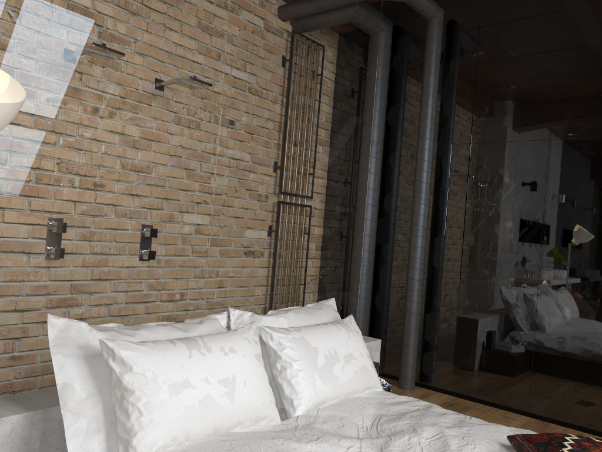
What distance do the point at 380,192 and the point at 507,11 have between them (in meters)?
1.75

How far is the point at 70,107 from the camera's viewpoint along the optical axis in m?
2.04

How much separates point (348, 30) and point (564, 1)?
5.51 feet

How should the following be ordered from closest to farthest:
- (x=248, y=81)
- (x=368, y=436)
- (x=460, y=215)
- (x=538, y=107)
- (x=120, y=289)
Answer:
(x=368, y=436) < (x=120, y=289) < (x=248, y=81) < (x=538, y=107) < (x=460, y=215)

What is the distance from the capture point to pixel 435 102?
4185 mm

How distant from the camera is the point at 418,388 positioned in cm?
423

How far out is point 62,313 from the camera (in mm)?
2061

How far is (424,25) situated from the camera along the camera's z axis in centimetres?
450

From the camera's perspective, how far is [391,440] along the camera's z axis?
6.67 ft

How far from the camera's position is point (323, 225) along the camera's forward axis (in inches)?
131

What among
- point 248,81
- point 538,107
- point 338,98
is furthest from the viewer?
point 538,107

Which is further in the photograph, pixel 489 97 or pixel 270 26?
pixel 489 97

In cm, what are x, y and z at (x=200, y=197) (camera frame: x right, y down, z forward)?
(-49, -14, 256)

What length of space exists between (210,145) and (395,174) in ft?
7.80

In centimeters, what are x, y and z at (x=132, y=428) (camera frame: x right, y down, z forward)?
(-54, 64, 166)

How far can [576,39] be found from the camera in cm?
373

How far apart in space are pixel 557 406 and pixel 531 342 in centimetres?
46

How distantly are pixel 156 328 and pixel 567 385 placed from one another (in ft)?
9.75

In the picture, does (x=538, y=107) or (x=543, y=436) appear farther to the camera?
(x=538, y=107)

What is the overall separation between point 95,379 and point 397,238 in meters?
3.19

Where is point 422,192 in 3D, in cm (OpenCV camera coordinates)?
(97, -27, 416)

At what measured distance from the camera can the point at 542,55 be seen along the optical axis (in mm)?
3863

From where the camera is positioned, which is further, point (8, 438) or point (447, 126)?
point (447, 126)
